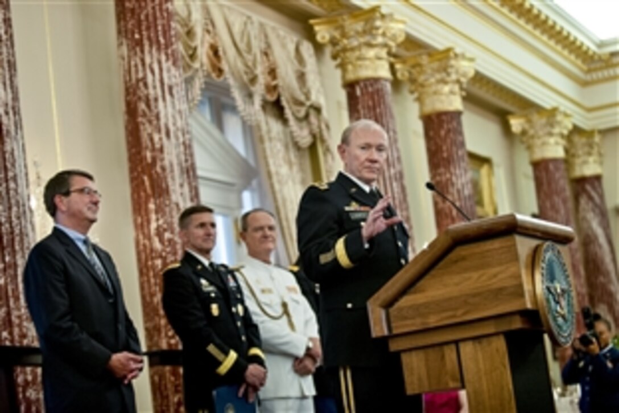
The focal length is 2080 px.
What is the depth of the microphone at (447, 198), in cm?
788.9
